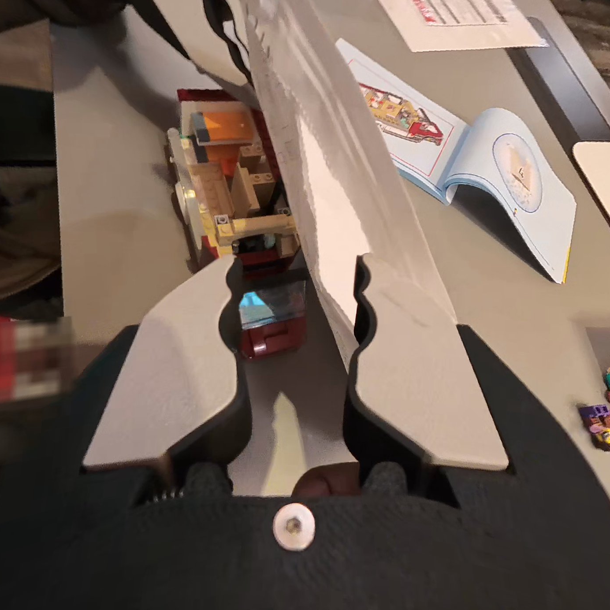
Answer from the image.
From the camera, how far is the light-blue booklet at pixel (520, 187)? Roughly is fine. Tell me briefly.
Roughly 35 cm.
Need depth of the grey desk at pixel (117, 224) from the camera. Roughly is fine. Tell me briefly.
Approximately 25 cm.
How far does point (153, 291) lie from the point of view of this shot? Roughly is fine. Answer in a sentence.
Its depth is about 25 cm.
distance from camera to point (12, 207)? Roughly is fine. Answer in a sentence.
It's 29 cm away.
Estimate the camera's range to point (321, 218). Roughly is fine. Answer in a sentence.
I'd say 16 cm.
